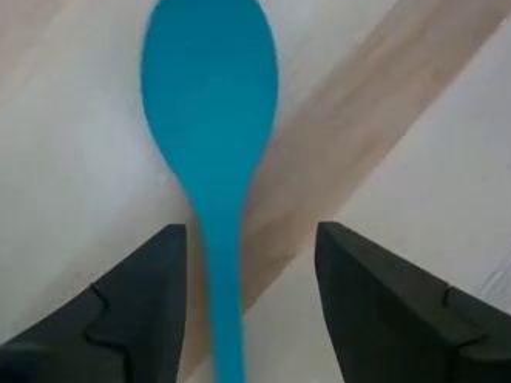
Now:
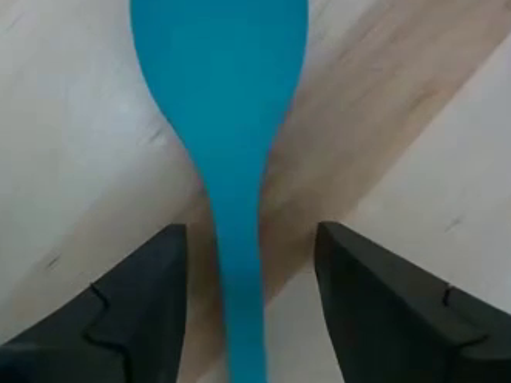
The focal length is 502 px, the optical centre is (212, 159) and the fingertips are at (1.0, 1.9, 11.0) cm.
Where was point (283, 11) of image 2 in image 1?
[259, 79]
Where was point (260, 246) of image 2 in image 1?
[241, 264]
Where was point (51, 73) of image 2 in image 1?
[71, 123]
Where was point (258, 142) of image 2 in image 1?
[241, 179]
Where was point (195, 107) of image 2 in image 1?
[189, 151]
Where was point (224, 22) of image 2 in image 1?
[213, 87]
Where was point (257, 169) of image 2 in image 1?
[240, 200]
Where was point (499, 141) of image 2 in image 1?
[432, 180]
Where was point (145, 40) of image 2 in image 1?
[152, 99]
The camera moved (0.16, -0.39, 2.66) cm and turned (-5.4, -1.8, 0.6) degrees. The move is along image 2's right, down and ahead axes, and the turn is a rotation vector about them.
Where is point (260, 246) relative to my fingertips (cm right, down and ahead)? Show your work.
Same point in image 1: (241, 264)
Lens distortion: small
Corrected for the turn = (241, 264) rotated by (5.4, 1.8, -0.6) degrees = (257, 215)
Parallax in y = 215 − 246 = -31 px
Pixels from centre = 215 − 159 = 56 px
Depth = (focal length × move down − pixels from centre × move ahead) ÷ parallax = (502 × (-0.39) − 56 × 2.66) ÷ (-31) = (-195.78 − 148.96) ÷ (-31) = -344.74 ÷ (-31) = 11.1 cm
Right of the camera = (x − centre x) × depth ÷ focal length = (260 − 212) × 11.1 ÷ 502 = 1.1 cm
Down from the camera = (y − centre y) × depth ÷ focal length = (246 − 159) × 11.1 ÷ 502 = 1.9 cm
From the fingertips = (right, down, depth) − fingertips = (1.1, 1.9, 11.1) − (1.0, 1.9, 11.0) = (0.1, 0.0, 0.1) cm
If I closed now, would that point be between the fingertips? yes
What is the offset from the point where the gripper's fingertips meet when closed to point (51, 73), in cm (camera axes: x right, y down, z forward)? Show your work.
Same point in image 1: (71, 123)
Lens distortion: small
Corrected for the turn = (71, 123) rotated by (5.4, 1.8, -0.6) degrees = (86, 77)
Parallax in x = 86 − 51 = 35 px
Pixels from centre = 86 − 212 = -126 px
Depth = (focal length × move right − pixels from centre × move ahead) ÷ parallax = (502 × 0.16 − (-126) × 2.66) ÷ 35 = (80.32 − (-335.16)) ÷ 35 = 415.48 ÷ 35 = 11.9 cm
Right of the camera = (x − centre x) × depth ÷ focal length = (51 − 212) × 11.9 ÷ 502 = -3.8 cm
Down from the camera = (y − centre y) × depth ÷ focal length = (73 − 159) × 11.9 ÷ 502 = -2.0 cm
From the fingertips = (right, down, depth) − fingertips = (-3.8, -2.0, 11.9) − (1.0, 1.9, 11.0) = (-4.8, -3.9, 0.9) cm
If I closed now, would that point be between the fingertips? no
